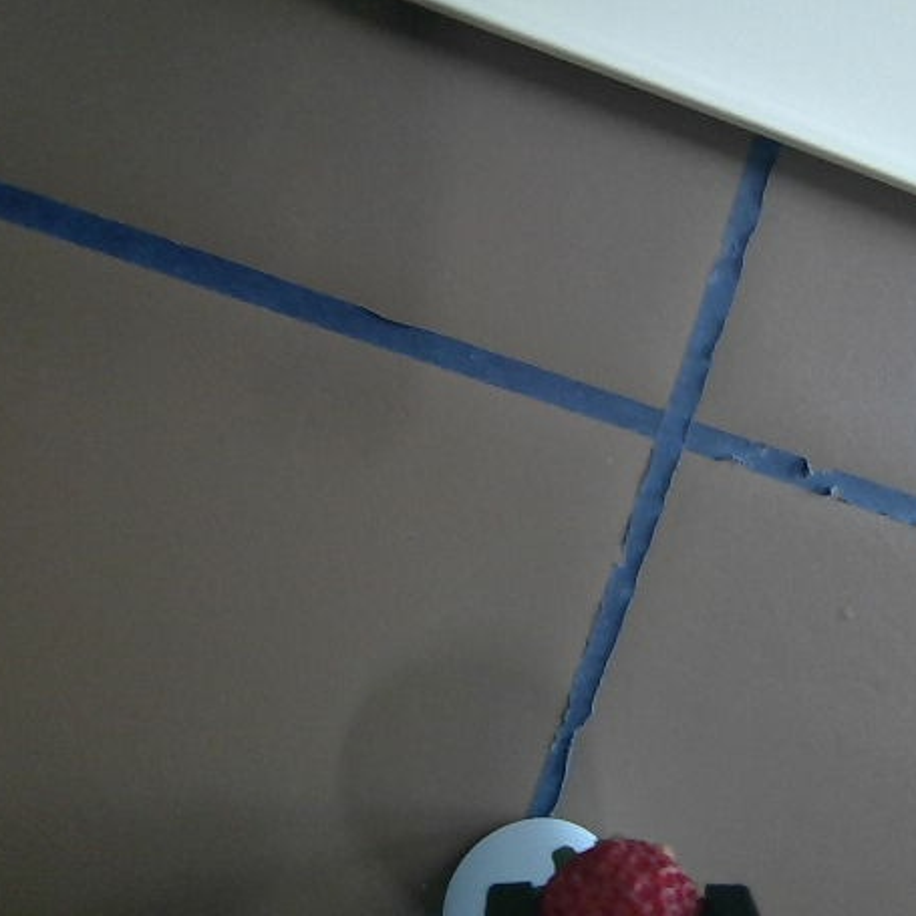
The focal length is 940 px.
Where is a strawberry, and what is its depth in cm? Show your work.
Position in the image: (623, 876)
Opposite edges: (554, 877), (687, 877)
Apparent size = 687 - 554 = 133 px
True size ≈ 2.2 cm
Depth = focal length * true size / apparent size = 940 * 2.2 / 133 = 15.5 cm
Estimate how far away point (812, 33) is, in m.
0.297
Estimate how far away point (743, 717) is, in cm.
31.3
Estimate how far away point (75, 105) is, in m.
0.258
